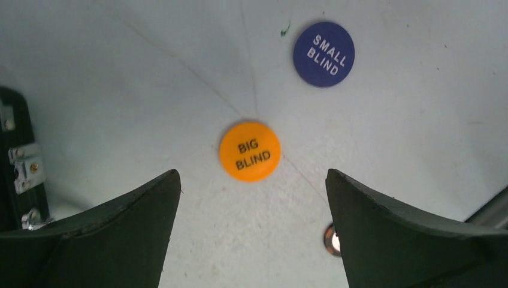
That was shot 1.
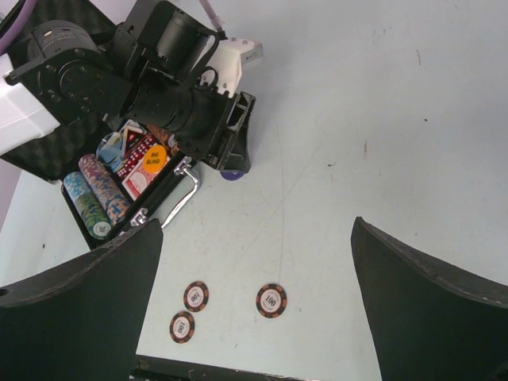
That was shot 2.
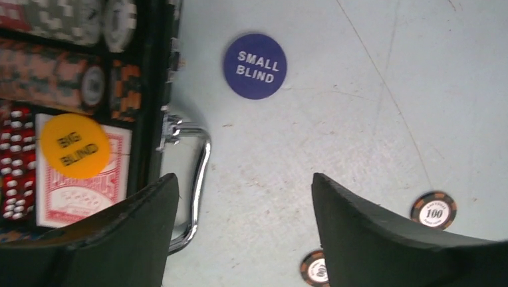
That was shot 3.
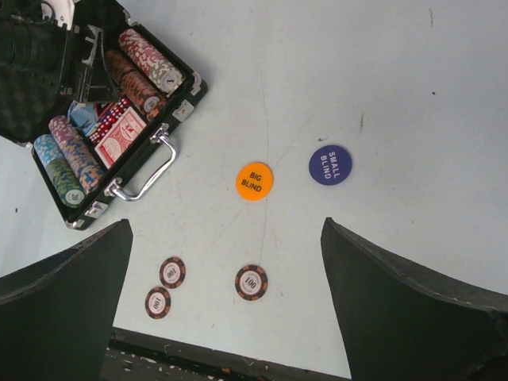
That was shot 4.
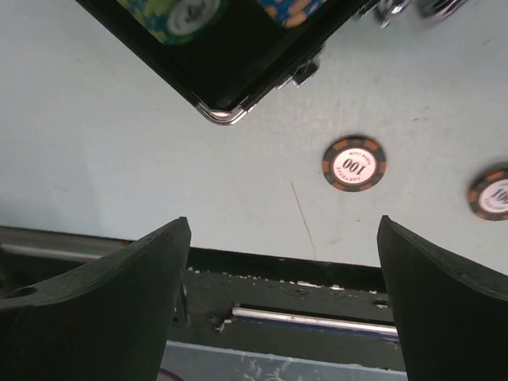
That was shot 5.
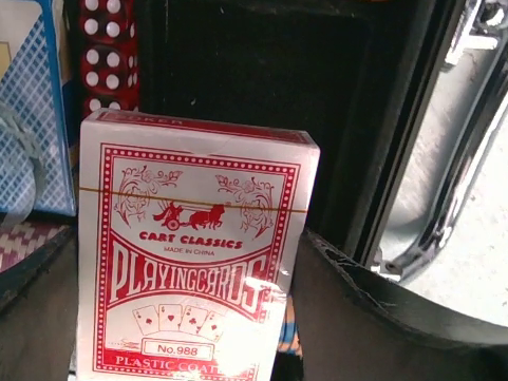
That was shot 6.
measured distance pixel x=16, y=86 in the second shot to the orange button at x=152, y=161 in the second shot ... 295 millimeters
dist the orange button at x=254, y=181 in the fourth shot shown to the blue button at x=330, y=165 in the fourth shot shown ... 94 millimeters
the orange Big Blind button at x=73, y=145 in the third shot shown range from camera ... 197 millimeters
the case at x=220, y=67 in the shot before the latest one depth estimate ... 164 millimeters
